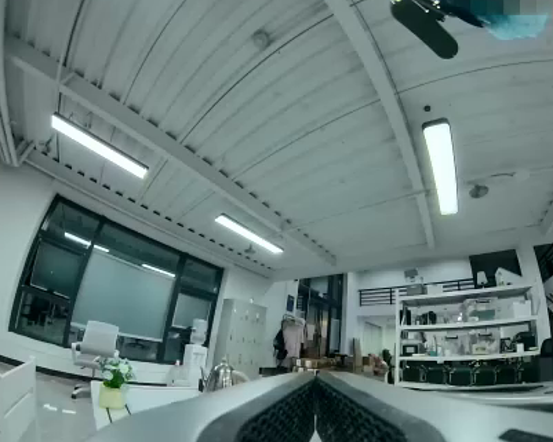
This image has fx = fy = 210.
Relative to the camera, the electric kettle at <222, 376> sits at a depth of 0.72 metres.
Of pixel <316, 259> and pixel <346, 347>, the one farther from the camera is pixel <346, 347>.
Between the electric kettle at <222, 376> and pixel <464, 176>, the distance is 2.72 metres.
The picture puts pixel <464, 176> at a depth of 1.73 metres.
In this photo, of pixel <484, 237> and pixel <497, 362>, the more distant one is pixel <484, 237>.
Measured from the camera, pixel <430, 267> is 6.49 metres away.
